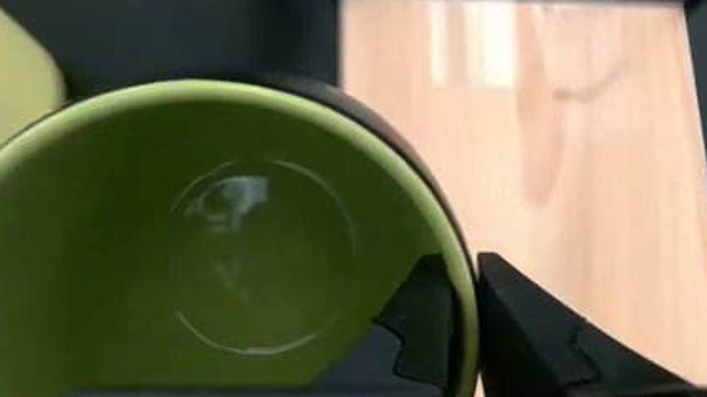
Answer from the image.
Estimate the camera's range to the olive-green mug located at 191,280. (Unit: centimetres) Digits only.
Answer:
14.7
